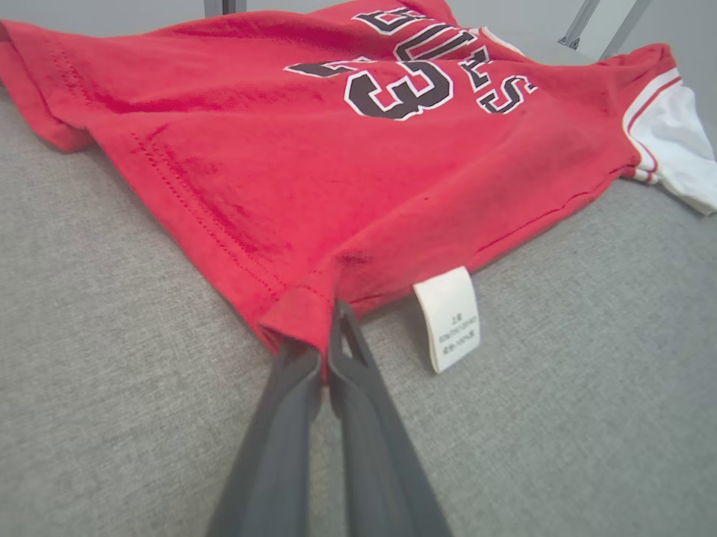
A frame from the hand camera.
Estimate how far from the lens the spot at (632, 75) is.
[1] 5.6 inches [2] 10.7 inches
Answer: [2]
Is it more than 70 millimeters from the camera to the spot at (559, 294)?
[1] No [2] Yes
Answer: [2]
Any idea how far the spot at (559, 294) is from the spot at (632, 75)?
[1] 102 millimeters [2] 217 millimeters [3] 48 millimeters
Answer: [2]
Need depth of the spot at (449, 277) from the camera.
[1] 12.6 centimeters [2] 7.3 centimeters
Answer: [1]
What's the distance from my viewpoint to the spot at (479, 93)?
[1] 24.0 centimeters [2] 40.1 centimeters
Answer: [1]
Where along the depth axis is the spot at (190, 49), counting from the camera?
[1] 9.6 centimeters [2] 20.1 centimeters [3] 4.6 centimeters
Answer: [2]
